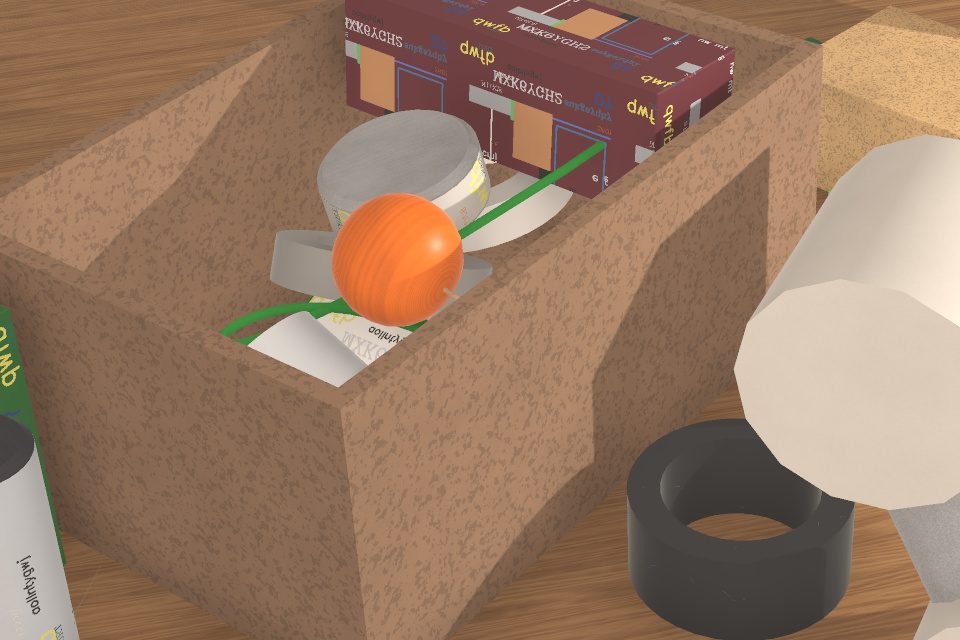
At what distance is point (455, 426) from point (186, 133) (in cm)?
26.5

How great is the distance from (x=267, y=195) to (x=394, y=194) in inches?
7.89

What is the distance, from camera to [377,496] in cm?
87.9

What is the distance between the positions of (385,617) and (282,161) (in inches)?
12.93

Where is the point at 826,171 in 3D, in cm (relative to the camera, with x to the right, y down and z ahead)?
(21.4, -9.2, 126.8)

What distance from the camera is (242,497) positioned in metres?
0.919

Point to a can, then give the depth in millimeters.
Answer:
(407, 165), 1031 millimeters

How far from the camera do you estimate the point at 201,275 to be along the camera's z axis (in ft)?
3.694

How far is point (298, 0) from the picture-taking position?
1.541 meters

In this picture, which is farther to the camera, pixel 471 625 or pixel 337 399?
pixel 471 625

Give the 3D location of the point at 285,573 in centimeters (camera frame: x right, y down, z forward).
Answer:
(-8.8, 11.5, 92.7)

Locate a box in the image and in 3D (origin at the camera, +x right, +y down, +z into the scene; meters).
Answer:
(537,78), at (0.029, -0.124, 1.052)

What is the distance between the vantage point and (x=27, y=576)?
0.907 meters

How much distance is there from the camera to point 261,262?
3.816 ft

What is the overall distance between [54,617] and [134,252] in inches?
8.87

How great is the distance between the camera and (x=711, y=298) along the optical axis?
3.499 ft

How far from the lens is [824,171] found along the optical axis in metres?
1.270

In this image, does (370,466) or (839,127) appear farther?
(839,127)
